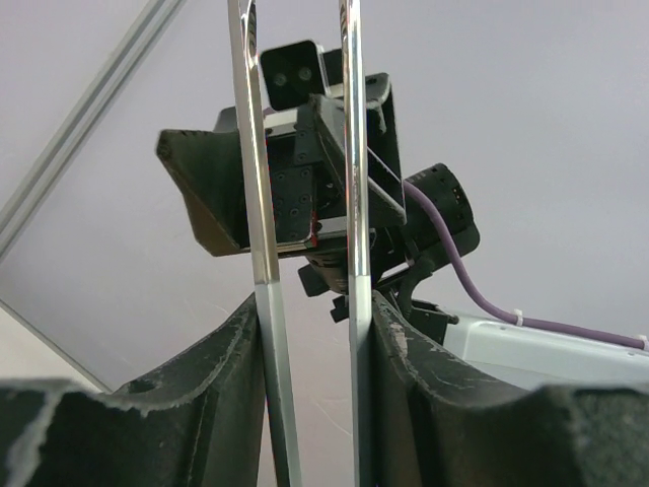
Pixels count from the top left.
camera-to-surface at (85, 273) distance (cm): 68.1
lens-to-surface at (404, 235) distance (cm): 30.6
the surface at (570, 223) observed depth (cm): 63.9
